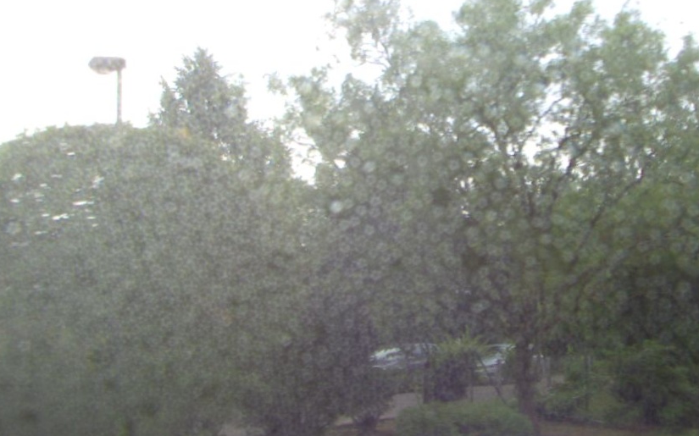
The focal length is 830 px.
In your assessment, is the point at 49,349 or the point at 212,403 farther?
the point at 212,403

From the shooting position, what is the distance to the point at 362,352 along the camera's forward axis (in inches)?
404

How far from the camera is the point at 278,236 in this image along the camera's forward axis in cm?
452

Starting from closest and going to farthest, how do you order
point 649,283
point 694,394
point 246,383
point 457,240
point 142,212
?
point 142,212, point 246,383, point 457,240, point 694,394, point 649,283

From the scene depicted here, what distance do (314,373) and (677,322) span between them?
19.0ft

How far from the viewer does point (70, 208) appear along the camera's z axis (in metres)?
3.88

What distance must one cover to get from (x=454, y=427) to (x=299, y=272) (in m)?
4.21

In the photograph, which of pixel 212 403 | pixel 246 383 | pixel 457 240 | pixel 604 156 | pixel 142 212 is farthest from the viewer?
pixel 457 240

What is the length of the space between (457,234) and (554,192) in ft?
7.08

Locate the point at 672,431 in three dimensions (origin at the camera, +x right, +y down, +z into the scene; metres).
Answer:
(4.85, 3.05, 11.92)

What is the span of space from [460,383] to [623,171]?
238 inches

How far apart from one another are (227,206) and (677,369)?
9.61 m

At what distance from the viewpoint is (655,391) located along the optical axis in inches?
478

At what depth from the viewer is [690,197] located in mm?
10290

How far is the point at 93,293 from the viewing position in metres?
4.29

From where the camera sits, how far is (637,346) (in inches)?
470

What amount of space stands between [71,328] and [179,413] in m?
0.84

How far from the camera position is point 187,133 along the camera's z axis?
173 inches

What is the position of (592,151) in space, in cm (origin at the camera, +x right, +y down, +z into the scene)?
(266, -70, 908)

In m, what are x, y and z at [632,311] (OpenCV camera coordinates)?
(4.34, 1.36, 12.42)

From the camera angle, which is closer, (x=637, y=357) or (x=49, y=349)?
(x=49, y=349)

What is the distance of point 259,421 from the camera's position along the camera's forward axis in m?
10.6

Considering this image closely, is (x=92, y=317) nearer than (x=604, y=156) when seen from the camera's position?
Yes
